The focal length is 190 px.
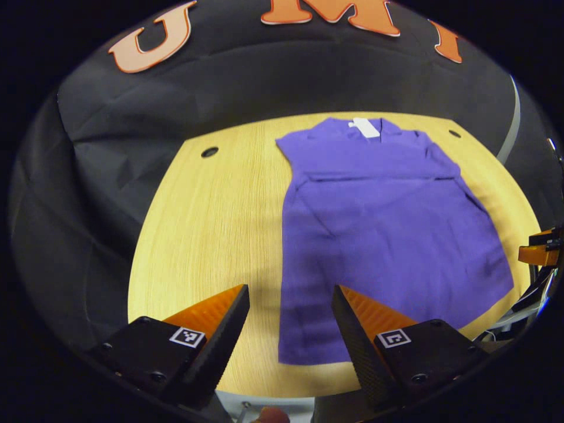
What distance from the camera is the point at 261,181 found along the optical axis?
380mm

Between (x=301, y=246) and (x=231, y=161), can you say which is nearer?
(x=301, y=246)

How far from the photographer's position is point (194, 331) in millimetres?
67

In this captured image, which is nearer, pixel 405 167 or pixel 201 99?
pixel 405 167

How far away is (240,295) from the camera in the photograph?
0.409ft

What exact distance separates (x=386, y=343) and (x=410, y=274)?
0.204m

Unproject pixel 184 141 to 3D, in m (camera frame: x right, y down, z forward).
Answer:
(-0.349, -0.286, 0.567)

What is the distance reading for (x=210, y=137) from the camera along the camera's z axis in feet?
1.801

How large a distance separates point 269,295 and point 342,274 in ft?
0.346

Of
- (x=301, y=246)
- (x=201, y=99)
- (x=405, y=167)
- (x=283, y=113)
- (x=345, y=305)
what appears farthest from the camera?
(x=283, y=113)

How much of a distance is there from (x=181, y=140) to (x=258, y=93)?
32.3cm

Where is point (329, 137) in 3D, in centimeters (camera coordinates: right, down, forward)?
(12.6, -22.6, 45.8)

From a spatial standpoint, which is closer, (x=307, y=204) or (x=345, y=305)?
(x=345, y=305)

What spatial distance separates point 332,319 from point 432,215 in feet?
0.831

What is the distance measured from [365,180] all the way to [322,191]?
0.291 ft

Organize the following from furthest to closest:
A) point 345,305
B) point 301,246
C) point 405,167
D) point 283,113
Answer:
1. point 283,113
2. point 405,167
3. point 301,246
4. point 345,305

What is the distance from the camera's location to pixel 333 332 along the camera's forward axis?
0.180 meters

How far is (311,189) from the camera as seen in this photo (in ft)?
1.113

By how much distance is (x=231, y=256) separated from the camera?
28.6cm

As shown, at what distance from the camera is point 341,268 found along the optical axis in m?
0.233

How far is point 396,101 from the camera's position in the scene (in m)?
0.476

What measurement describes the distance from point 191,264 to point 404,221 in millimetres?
363

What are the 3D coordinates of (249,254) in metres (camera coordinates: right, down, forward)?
(-0.050, 0.076, 0.284)
